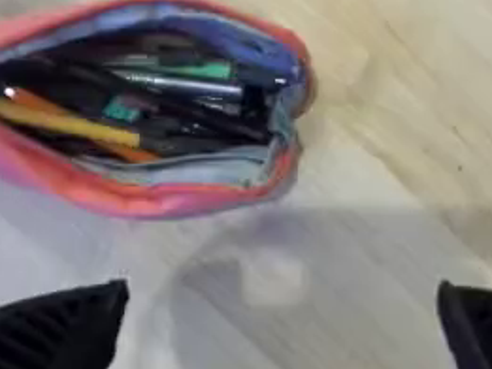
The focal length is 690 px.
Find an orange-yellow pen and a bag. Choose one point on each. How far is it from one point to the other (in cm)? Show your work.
Orange-yellow pen: at (57, 121), depth: about 37.6 cm
Bag: at (108, 96), depth: about 38.9 cm
Gap in the image plane: about 2.9 cm
Depth gap = 38.9 - 37.6 = 1.3 cm
Straight-line distance = sqrt(gap in the image plane^2 + depth gap^2) = sqrt(2.9^2 + 1.3^2) = 3.2 cm
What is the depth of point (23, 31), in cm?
32.5
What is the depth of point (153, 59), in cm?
38.7
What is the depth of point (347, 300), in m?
0.432
